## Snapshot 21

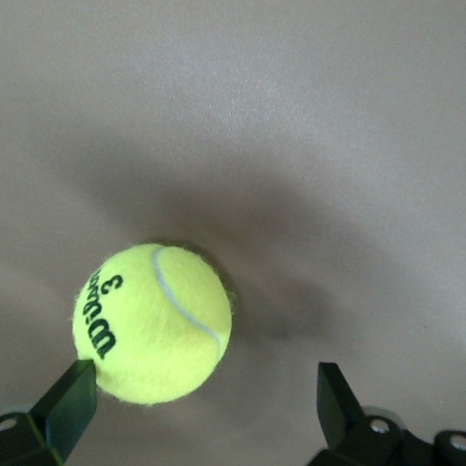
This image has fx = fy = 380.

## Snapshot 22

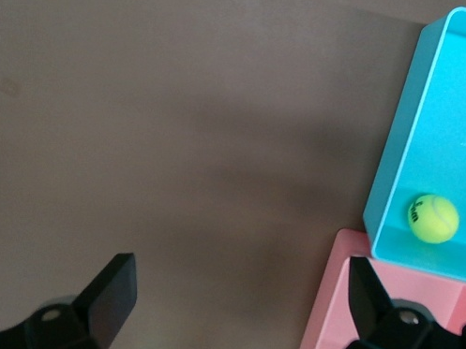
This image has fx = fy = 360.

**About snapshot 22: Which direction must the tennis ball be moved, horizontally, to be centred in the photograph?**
Left

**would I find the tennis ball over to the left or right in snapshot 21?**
Left

